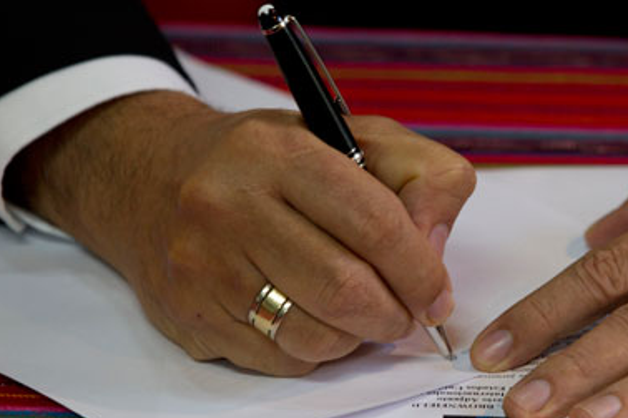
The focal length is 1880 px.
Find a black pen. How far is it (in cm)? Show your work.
Pixel: (319, 102)
Opposite edges: (269, 5), (452, 357)
Size in the image = √((452 − 269)² + (357 − 5)²) = 397 px
Physical size ≈ 12.4 cm
Distance from the camera = focal length × physical size / size in the image = 1880 × 12.4 / 397 = 58.7 cm
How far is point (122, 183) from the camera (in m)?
0.66
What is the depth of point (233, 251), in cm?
59.8
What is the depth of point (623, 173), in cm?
73.1
